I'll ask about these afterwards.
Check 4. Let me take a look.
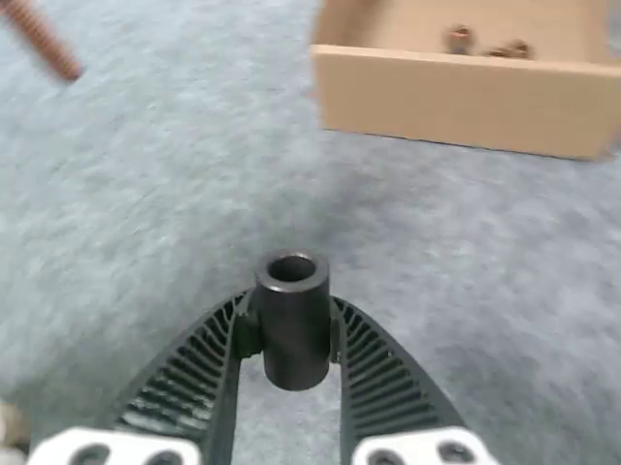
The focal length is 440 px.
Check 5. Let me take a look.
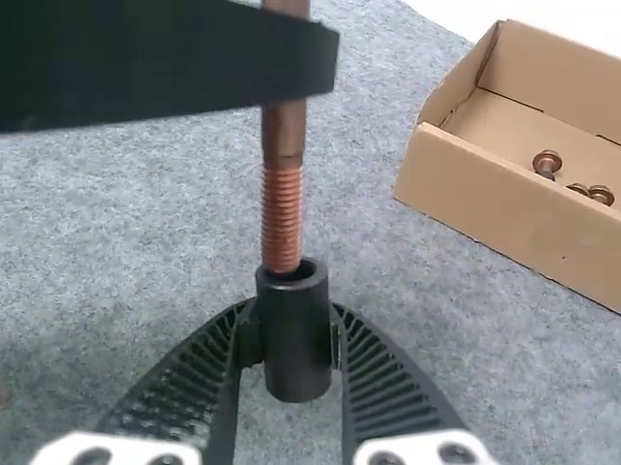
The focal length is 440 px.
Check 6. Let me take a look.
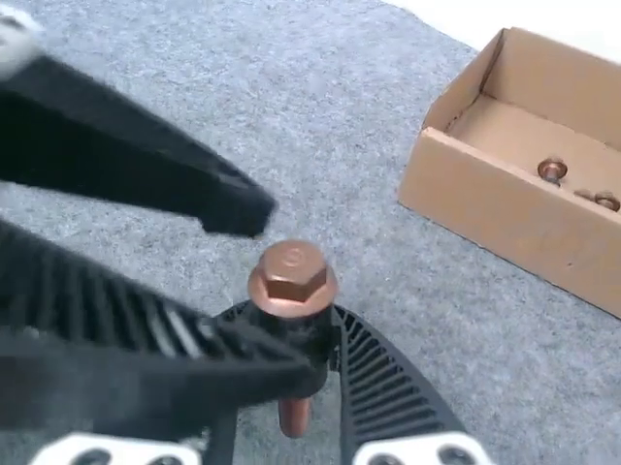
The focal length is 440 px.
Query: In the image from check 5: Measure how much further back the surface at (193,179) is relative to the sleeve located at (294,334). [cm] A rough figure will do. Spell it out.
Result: twenty centimetres
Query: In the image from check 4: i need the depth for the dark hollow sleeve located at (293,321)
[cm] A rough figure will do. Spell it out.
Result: twelve centimetres
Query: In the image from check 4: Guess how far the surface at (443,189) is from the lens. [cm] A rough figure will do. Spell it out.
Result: twenty-nine centimetres
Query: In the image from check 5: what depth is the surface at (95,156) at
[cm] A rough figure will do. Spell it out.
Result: thirty-two centimetres
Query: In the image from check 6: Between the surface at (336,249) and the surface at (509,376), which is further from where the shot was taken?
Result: the surface at (336,249)
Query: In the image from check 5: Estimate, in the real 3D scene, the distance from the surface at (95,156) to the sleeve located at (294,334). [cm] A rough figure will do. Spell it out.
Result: twenty-seven centimetres
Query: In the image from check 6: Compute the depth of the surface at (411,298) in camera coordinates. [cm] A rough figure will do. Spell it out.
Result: twenty-seven centimetres
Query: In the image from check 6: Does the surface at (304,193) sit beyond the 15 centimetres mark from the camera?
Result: yes
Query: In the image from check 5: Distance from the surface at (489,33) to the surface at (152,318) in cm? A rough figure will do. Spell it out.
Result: thirty-four centimetres
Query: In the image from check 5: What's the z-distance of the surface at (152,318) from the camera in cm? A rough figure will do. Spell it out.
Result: twenty-five centimetres
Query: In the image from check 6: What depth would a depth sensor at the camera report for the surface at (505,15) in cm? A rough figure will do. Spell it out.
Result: forty-four centimetres
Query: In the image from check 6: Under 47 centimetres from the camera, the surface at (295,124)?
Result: yes
